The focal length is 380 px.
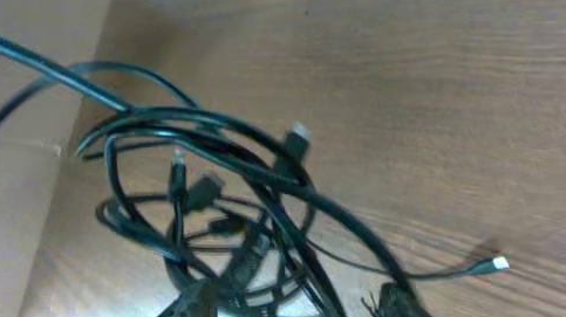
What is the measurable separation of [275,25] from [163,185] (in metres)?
0.285

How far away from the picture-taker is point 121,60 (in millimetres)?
787

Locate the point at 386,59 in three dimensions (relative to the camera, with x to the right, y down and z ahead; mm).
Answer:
(102, -98, 369)

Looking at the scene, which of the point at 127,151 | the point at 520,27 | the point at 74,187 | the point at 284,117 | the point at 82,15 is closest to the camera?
the point at 520,27

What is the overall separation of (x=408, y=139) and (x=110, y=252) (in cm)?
52.6

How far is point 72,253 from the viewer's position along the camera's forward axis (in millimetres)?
732

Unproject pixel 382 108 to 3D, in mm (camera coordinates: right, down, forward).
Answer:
(95, -48, 359)

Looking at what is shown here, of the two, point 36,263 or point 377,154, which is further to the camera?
point 36,263

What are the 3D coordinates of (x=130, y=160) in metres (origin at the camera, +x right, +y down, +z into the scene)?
(-0.259, 0.004, 0.660)

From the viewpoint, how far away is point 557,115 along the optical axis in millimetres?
263

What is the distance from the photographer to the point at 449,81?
0.322 m

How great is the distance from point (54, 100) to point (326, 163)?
0.707 meters

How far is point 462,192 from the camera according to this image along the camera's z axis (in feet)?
0.965

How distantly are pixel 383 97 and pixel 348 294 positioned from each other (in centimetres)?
18.6

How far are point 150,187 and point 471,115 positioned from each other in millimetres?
473

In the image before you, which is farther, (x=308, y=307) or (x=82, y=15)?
(x=82, y=15)

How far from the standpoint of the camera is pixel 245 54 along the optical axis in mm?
520

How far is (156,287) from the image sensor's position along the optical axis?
1.747 feet

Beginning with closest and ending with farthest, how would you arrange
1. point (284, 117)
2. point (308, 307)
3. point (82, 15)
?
point (308, 307) → point (284, 117) → point (82, 15)

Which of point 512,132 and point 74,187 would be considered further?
point 74,187

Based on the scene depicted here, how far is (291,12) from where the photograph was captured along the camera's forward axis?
478 millimetres

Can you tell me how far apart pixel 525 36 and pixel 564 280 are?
183mm

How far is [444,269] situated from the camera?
290 mm
